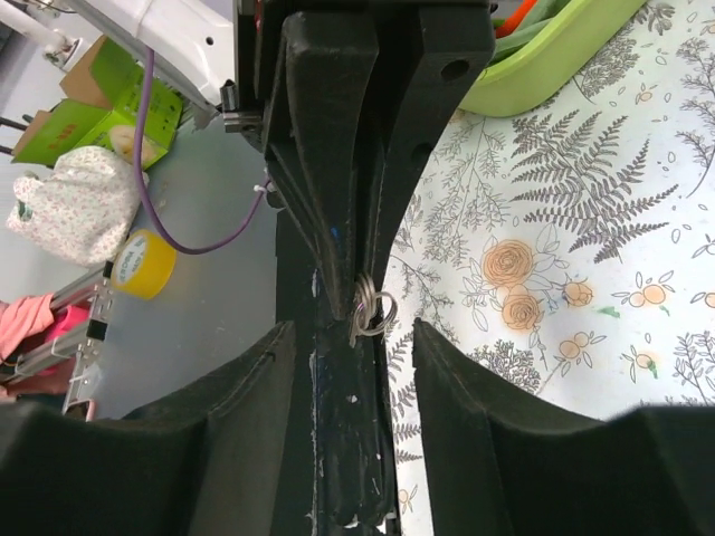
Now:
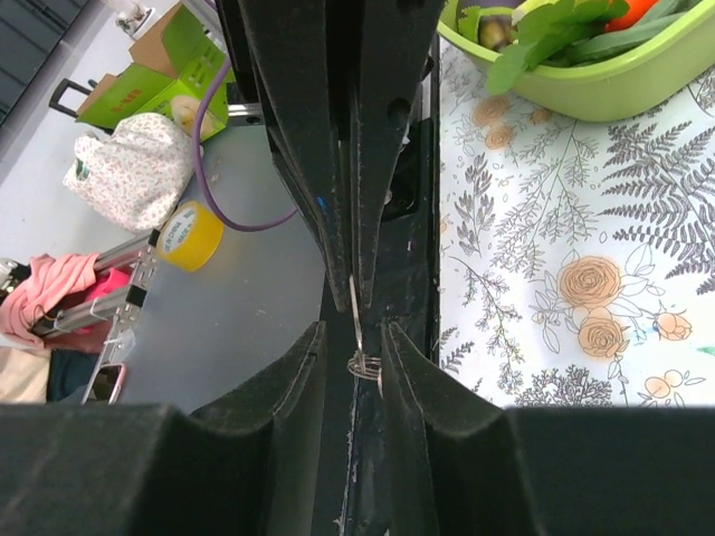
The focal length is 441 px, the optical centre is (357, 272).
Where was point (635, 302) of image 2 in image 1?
[546, 276]
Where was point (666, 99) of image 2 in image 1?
[557, 91]
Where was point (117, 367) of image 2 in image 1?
[86, 403]
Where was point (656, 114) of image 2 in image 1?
[550, 105]
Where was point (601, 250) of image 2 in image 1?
[515, 233]
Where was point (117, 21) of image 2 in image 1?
[45, 55]
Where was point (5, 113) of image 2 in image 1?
out of view
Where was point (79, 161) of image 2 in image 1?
[21, 202]
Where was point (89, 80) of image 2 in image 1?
[24, 115]
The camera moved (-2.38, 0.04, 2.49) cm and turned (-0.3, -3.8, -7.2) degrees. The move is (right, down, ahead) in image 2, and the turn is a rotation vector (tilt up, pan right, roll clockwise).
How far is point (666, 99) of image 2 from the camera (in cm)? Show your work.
Same point in image 1: (557, 91)
Lens distortion: small
Corrected for the turn = (557, 91) rotated by (0.3, 3.8, 7.2) degrees = (616, 111)
Disparity in x = 616 − 666 = -50 px
Pixels from centre = 616 − 357 = 259 px
Depth = (focal length × move right − pixels from centre × move ahead) ÷ disparity = (441 × (-2.38) − 259 × 2.49) ÷ (-50) = (-1049.58 − 644.91) ÷ (-50) = -1694.49 ÷ (-50) = 33.9 cm
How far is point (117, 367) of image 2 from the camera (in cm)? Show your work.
Same point in image 1: (86, 403)
Lens distortion: small
Corrected for the turn = (86, 403) rotated by (0.3, 3.8, 7.2) degrees = (112, 364)
Disparity in x = 112 − 117 = -5 px, too small to triangulate
Depth by eye ≈ 63.3 cm
